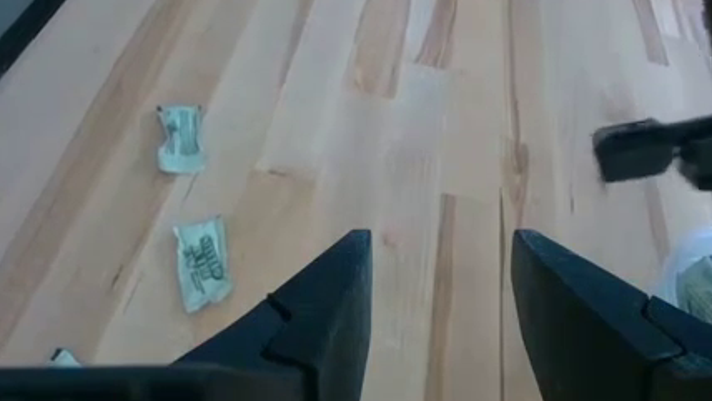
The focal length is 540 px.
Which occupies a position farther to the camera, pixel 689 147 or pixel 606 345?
pixel 689 147

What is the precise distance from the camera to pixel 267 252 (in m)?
0.343

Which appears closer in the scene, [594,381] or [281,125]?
[594,381]

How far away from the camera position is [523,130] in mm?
428

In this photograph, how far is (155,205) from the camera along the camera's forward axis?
351 millimetres

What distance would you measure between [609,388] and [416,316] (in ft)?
0.882

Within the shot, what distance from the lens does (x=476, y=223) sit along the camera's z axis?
1.226 ft

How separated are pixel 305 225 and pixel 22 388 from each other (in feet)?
1.046

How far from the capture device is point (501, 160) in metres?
0.409

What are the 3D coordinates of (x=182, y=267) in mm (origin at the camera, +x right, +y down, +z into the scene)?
(-100, 38, 326)

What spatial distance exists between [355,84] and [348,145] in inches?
2.51

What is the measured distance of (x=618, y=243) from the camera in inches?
14.94

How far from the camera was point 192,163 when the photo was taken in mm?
368

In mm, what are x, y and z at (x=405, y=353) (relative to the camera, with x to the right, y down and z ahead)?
(29, 88, 319)

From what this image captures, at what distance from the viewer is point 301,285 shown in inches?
3.21

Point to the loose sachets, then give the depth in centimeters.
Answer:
[178,135], 37.3 centimeters

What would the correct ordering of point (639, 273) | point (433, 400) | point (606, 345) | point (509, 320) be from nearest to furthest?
point (606, 345)
point (433, 400)
point (509, 320)
point (639, 273)

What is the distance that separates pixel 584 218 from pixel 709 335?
13.75 inches
